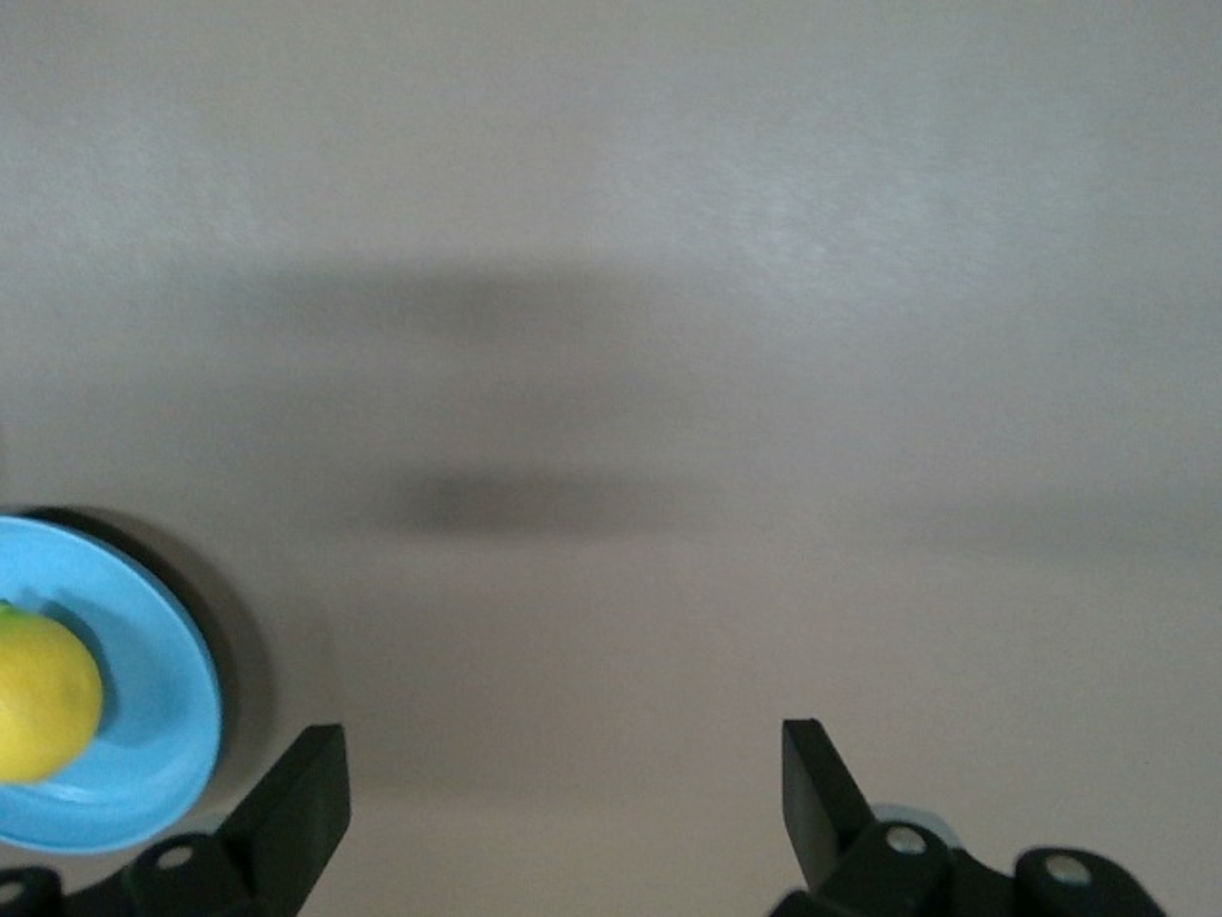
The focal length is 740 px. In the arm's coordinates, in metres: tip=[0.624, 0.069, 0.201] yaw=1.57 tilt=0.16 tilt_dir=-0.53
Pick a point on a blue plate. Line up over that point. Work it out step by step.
Blue plate: at (163, 669)
Spot straight below the gripper: (622, 479)
Offset right in the picture ≈ -0.252 m
Offset up in the picture ≈ -0.107 m
Picture right, in the arm's axes = (cos(yaw), sin(yaw)) = (cos(1.57), sin(1.57)) = (0.001, 1.000)
Picture up, in the arm's axes = (-sin(yaw), cos(yaw)) = (-1.000, 0.001)
Move = offset right × picture right + offset up × picture up = -0.252 × (0.001, 1.000) + (-0.107) × (-1.000, 0.001) = (0.107, -0.252) m
Target = tip + move = (0.624, 0.069) + (0.107, -0.252) = (0.731, -0.183) m
Distance to move = √(0.107² + (-0.252)²) = 0.274 m
Already lined up (within 0.02 m)? 0.274 ≥ 0.02, so no
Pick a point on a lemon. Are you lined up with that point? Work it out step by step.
Lemon: at (39, 690)
Spot straight below the gripper: (622, 479)
Offset right in the picture ≈ -0.283 m
Offset up in the picture ≈ -0.095 m
Picture right, in the arm's axes = (cos(yaw), sin(yaw)) = (cos(1.57), sin(1.57)) = (0.001, 1.000)
Picture up, in the arm's axes = (-sin(yaw), cos(yaw)) = (-1.000, 0.001)
Move = offset right × picture right + offset up × picture up = -0.283 × (0.001, 1.000) + (-0.095) × (-1.000, 0.001) = (0.095, -0.283) m
Target = tip + move = (0.624, 0.069) + (0.095, -0.283) = (0.719, -0.214) m
Distance to move = √(0.095² + (-0.283)²) = 0.299 m
Lined up (within 0.02 m)? 0.299 ≥ 0.02, so no
